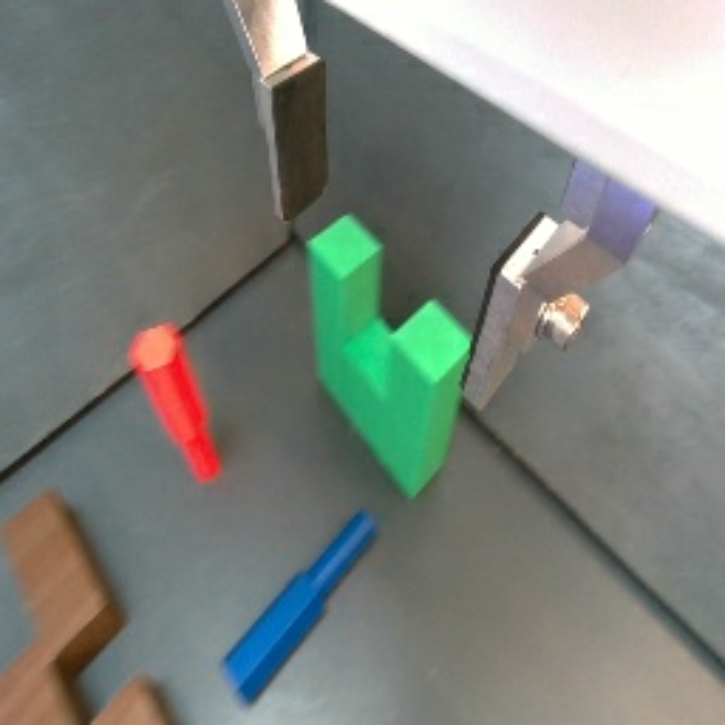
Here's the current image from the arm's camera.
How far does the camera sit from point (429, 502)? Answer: About 29.2 cm.
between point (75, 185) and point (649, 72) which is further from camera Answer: Point (75, 185).
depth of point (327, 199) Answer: About 38.3 cm.
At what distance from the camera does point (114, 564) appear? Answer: About 27.2 cm.
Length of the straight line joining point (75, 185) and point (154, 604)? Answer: About 22.0 cm.
